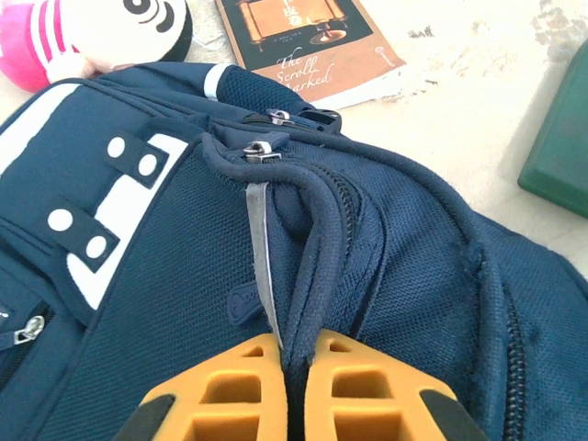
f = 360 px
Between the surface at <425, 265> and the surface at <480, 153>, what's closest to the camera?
surface at <425, 265>
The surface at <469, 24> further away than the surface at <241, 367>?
yes
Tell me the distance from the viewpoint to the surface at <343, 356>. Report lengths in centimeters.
7.5
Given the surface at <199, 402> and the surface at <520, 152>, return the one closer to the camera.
surface at <199, 402>
